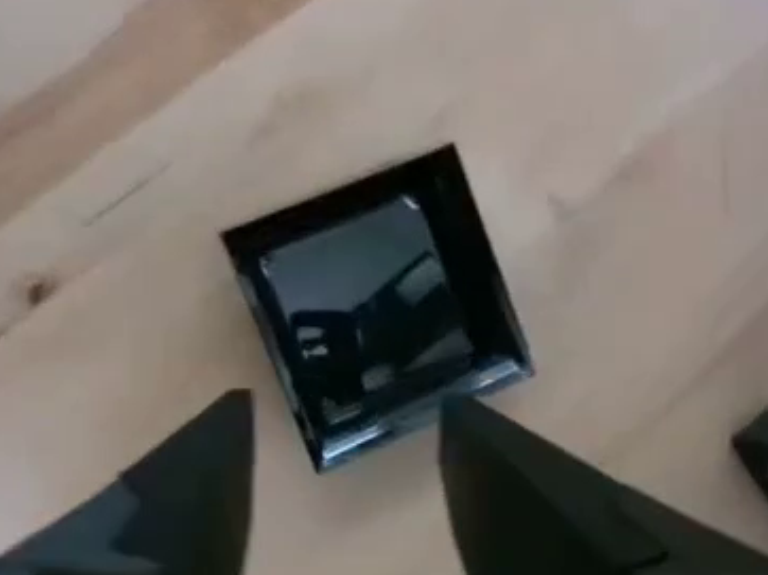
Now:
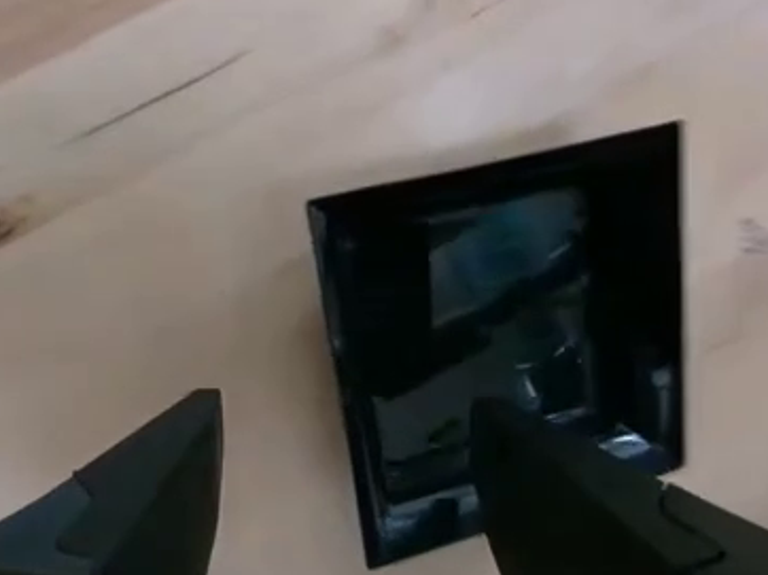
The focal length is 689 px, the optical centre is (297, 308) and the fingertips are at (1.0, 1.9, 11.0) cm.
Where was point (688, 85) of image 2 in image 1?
[473, 119]
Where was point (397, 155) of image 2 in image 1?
[284, 201]
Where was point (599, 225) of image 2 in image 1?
[428, 219]
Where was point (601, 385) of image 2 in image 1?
[470, 331]
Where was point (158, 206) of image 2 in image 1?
[138, 260]
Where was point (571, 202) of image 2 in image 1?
[410, 209]
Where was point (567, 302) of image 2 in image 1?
[427, 276]
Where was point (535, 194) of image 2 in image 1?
[375, 207]
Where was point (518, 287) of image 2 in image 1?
[388, 272]
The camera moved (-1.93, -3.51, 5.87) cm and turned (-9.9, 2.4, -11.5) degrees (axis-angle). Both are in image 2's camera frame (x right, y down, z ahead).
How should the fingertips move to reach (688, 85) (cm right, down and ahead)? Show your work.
Match in image 1: (473, 119)
Lens distortion: small
With the camera's turn undone = (473, 119) rotated by (9.9, -2.4, 11.5) degrees = (500, 26)
Parallax in x = 500 - 688 = -188 px
Pixels from centre = 500 - 297 = 203 px
Depth = (focal length · move right - pixels from centre · move ahead) / parallax = (689 · (-1.93) - 203 · 5.87) / (-188) = (-1329.77 - 1191.61) / (-188) = -2521.38 / (-188) = 13.4 cm
Right of the camera = (x - centre x) · depth / focal length = (688 - 297) · 13.4 / 689 = 7.6 cm
Down from the camera = (y - centre y) · depth / focal length = (85 - 308) · 13.4 / 689 = -4.3 cm
Offset = (right, down, depth) - fingertips = (7.6, -4.3, 13.4) - (1.0, 1.9, 11.0) = (6.6, -6.2, 2.4) cm
Between the fingers? no
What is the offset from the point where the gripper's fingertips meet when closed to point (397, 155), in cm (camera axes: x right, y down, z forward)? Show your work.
Match in image 1: (284, 201)
Lens distortion: small
With the camera's turn undone = (284, 201) rotated by (9.9, -2.4, 11.5) degrees = (289, 72)
Parallax in x = 289 - 397 = -108 px
Pixels from centre = 289 - 297 = -8 px
Depth = (focal length · move right - pixels from centre · move ahead) / parallax = (689 · (-1.93) - (-8) · 5.87) / (-108) = (-1329.77 - (-46.96)) / (-108) = -1282.81 / (-108) = 11.9 cm
Right of the camera = (x - centre x) · depth / focal length = (397 - 297) · 11.9 / 689 = 1.7 cm
Down from the camera = (y - centre y) · depth / focal length = (155 - 308) · 11.9 / 689 = -2.6 cm
Offset = (right, down, depth) - fingertips = (1.7, -2.6, 11.9) - (1.0, 1.9, 11.0) = (0.7, -4.5, 0.9) cm
Between the fingers? no
